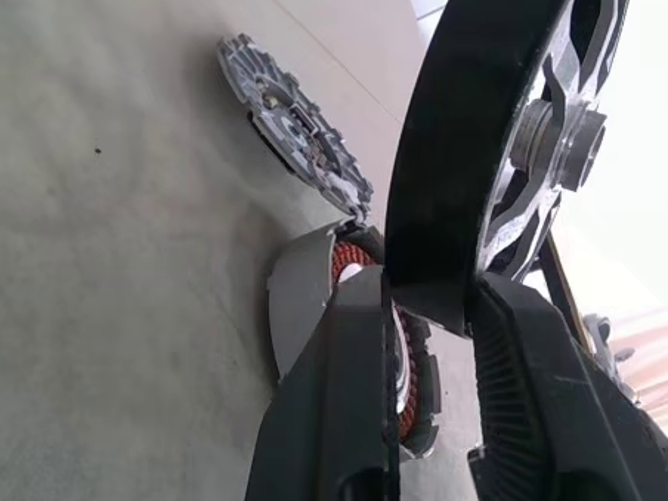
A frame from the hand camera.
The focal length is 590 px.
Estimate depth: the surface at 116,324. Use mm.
The surface at 116,324 sits about 142 mm away.
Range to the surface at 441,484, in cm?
The surface at 441,484 sits about 30 cm away.
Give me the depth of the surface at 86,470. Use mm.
122 mm.
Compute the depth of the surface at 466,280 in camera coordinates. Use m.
0.09 m or so.
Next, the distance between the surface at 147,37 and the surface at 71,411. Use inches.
Somewhere around 5 in.
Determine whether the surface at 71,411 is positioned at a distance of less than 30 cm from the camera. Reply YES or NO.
YES
